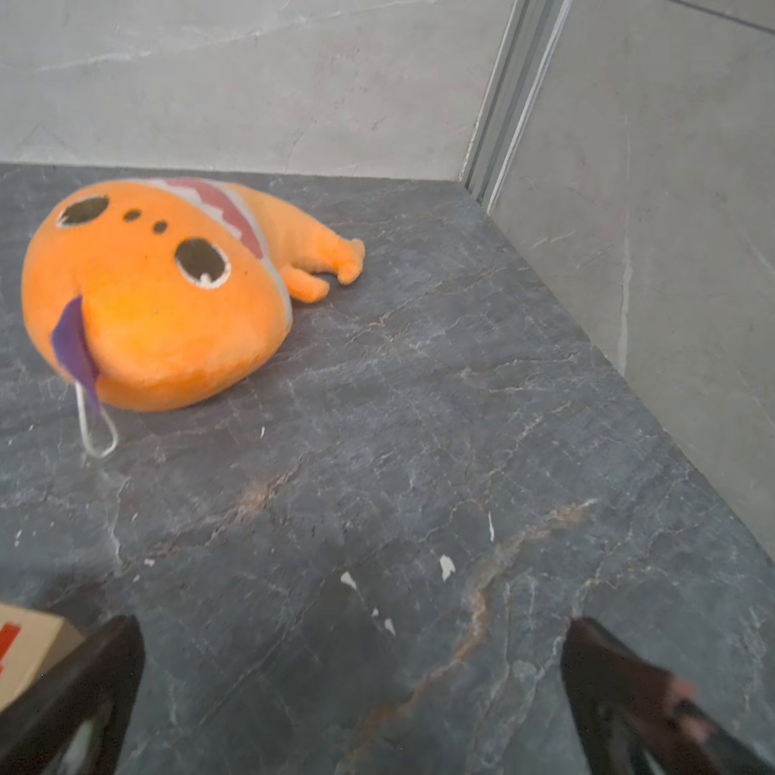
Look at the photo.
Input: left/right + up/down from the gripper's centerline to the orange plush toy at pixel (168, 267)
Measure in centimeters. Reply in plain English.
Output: Before approaching the orange plush toy, the arm must first move 7.9 centimeters left and 5.0 centimeters up.
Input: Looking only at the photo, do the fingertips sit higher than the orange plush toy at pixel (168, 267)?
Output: No.
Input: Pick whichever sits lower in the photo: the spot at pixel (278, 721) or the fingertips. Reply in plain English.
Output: In the photo, the spot at pixel (278, 721) appears lower than the fingertips.
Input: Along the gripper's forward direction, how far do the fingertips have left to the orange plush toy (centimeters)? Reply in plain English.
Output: The along-axis distance from the fingertips to the orange plush toy works out to 11.2 centimeters.
